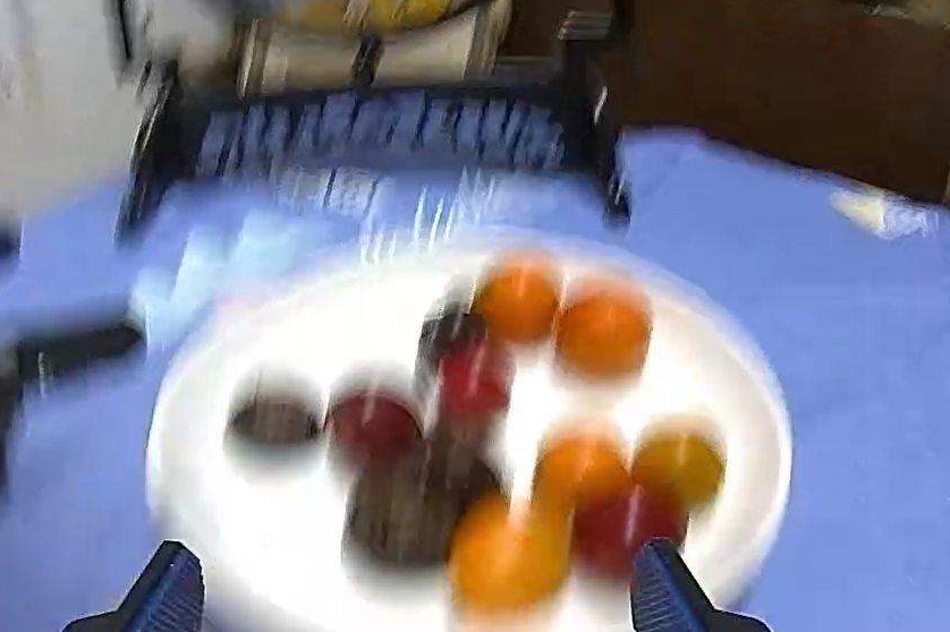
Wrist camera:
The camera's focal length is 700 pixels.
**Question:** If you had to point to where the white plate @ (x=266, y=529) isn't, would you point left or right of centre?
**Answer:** right

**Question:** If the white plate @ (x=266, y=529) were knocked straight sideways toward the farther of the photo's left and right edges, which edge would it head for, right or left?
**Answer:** right

